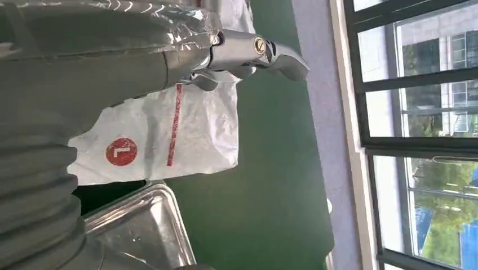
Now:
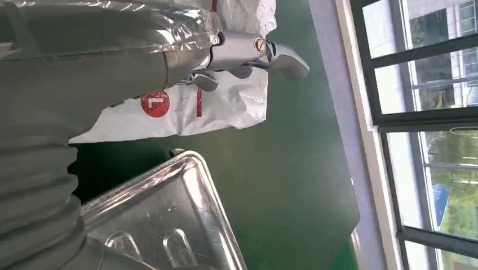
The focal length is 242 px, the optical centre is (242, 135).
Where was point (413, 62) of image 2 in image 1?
[404, 88]
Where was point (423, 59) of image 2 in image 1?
[414, 86]
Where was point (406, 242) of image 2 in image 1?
[386, 265]
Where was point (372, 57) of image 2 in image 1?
[364, 80]
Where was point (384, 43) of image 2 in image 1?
[377, 67]
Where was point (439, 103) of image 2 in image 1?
[428, 127]
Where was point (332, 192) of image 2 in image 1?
[307, 218]
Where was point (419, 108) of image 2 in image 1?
[406, 133]
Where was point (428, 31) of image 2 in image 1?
[421, 59]
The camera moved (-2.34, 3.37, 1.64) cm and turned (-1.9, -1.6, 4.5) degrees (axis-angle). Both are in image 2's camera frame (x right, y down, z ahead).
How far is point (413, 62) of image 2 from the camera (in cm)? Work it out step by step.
Match in image 1: (404, 88)
Lens distortion: small
Without the rotation = (404, 88) rotated by (1.9, 1.6, -4.5) degrees = (411, 65)
Shift in y = 65 - 62 = 3 px, too small to triangulate
Depth by eye ≈ 212.2 cm
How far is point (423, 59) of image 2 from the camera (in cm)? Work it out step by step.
Match in image 1: (414, 86)
Lens distortion: small
Without the rotation = (414, 86) rotated by (1.9, 1.6, -4.5) degrees = (421, 62)
Shift in y = 62 - 59 = 3 px, too small to triangulate
Depth by eye ≈ 206.8 cm
